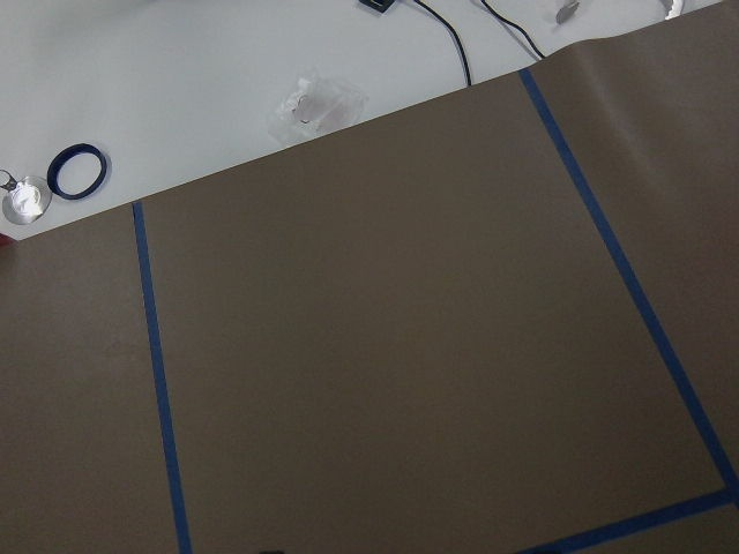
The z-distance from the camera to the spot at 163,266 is 51 centimeters.
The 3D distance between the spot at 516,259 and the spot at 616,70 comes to 21 centimeters.
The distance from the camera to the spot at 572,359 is 42 centimeters.
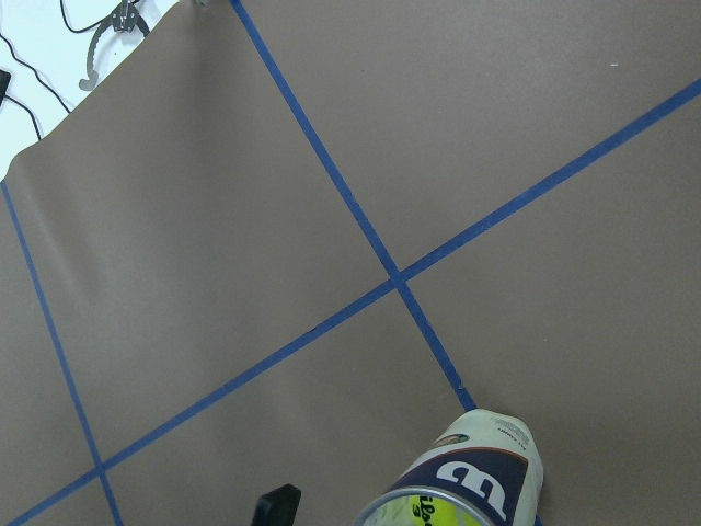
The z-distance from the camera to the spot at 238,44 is 54 centimeters.
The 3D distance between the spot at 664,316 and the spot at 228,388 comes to 39 centimeters.
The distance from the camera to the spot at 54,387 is 60 centimeters.
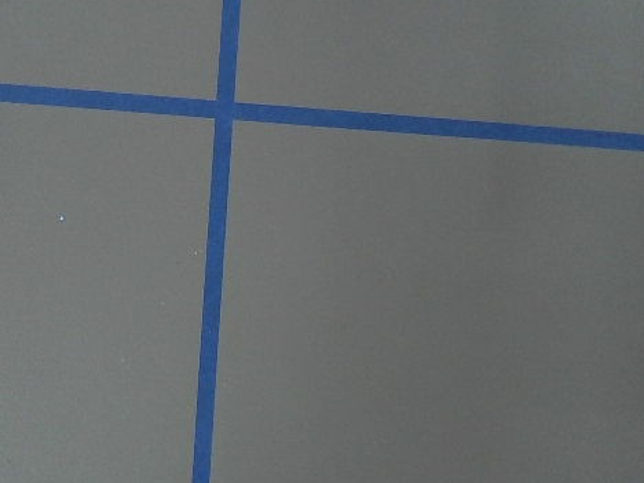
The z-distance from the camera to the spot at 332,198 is 37 centimeters.
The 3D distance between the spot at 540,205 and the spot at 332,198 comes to 12 centimeters.
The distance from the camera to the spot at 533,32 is 38 centimeters.
